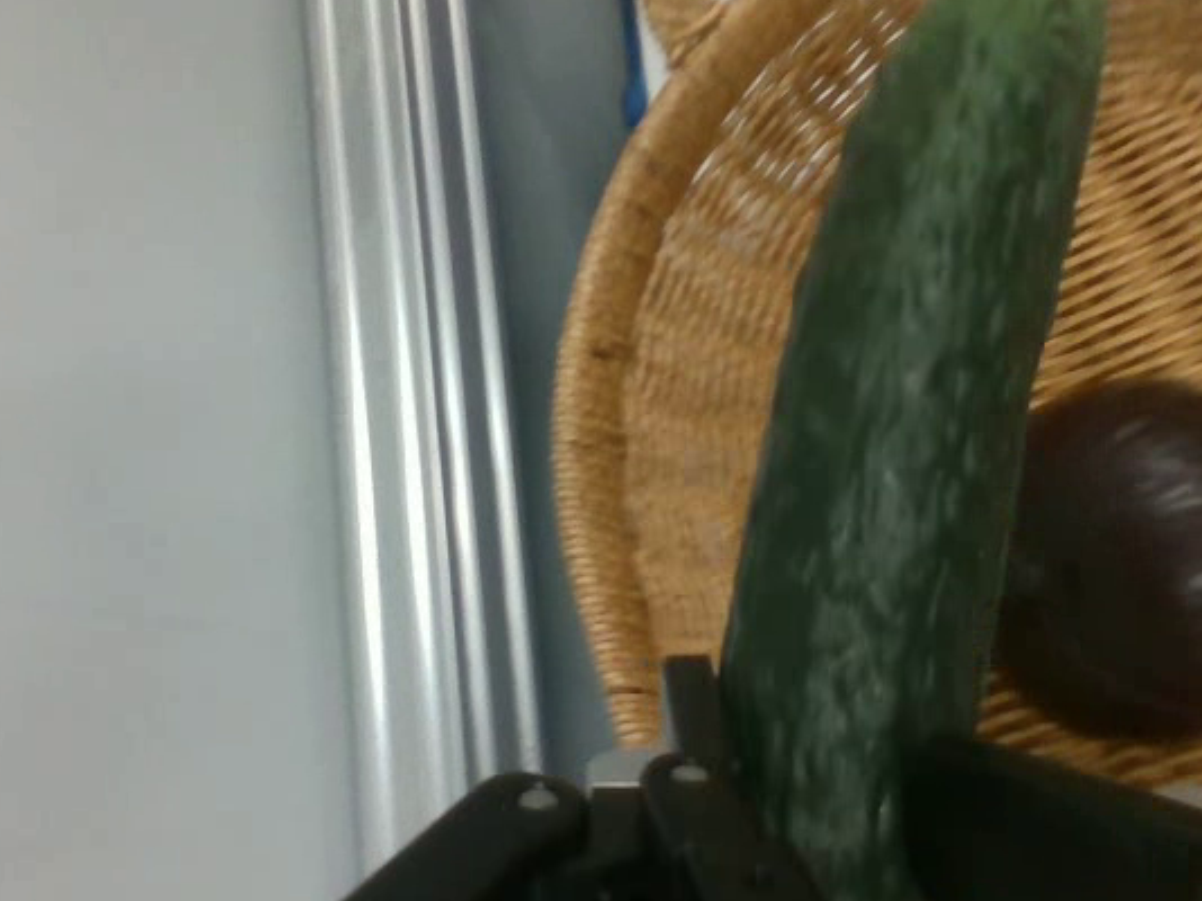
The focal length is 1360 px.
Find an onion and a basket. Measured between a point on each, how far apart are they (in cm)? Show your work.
Onion: at (1151, 559), depth ≈ 29.1 cm
Basket: at (633, 397), depth ≈ 38.7 cm
Gap across the image ≈ 11.3 cm
Depth gap = 38.7 - 29.1 = 9.6 cm
Straight-line distance = sqrt(gap across the image^2 + depth gap^2) = sqrt(11.3^2 + 9.6^2) = 14.8 cm
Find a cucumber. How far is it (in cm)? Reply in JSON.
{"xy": [915, 465], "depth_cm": 16.1}
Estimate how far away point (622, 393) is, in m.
0.385
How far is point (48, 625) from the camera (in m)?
0.499
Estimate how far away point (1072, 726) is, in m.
0.313
